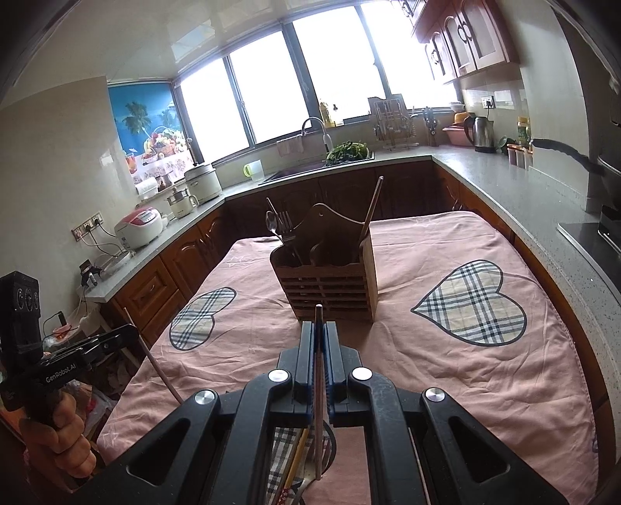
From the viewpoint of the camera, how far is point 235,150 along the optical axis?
84.75 inches

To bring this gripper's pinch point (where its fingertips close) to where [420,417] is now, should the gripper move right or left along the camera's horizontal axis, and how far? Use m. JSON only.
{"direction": "right", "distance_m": 0.032}

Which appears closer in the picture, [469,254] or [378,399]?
[378,399]

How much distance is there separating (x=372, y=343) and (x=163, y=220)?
1.598m

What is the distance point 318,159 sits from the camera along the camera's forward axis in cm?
183.6

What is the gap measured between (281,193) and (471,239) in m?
1.267

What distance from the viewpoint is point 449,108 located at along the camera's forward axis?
1414 mm

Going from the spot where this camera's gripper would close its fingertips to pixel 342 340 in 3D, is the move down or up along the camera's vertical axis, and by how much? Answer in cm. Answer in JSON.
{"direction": "down", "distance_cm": 7.9}

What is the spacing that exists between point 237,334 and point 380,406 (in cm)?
41.5

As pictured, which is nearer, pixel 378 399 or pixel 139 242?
pixel 378 399

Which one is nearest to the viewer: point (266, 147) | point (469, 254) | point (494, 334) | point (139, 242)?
point (494, 334)

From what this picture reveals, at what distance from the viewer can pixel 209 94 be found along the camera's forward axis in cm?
181.8

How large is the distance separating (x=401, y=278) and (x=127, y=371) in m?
1.446

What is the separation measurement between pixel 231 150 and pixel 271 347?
2.357 metres

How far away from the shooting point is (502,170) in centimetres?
70.5

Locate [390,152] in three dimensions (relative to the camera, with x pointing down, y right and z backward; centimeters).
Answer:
(-78.0, 50.9, -144.4)

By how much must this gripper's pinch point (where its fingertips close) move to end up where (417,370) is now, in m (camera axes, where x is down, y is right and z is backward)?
(0.102, 0.135, -0.148)

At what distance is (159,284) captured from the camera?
106.7 centimetres

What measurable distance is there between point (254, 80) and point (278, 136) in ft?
2.125

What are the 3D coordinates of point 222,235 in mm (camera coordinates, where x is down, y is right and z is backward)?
(-220, -660, -1607)

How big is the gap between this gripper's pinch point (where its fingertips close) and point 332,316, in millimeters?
279

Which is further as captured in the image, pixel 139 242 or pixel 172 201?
pixel 172 201

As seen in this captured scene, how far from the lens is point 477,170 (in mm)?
763

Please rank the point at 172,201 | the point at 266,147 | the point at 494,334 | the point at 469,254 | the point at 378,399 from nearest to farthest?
1. the point at 378,399
2. the point at 494,334
3. the point at 469,254
4. the point at 172,201
5. the point at 266,147

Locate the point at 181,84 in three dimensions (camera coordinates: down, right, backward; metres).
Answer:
(-2.001, -1.479, -1.742)

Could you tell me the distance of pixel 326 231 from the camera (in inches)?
14.89

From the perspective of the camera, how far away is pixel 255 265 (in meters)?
0.660
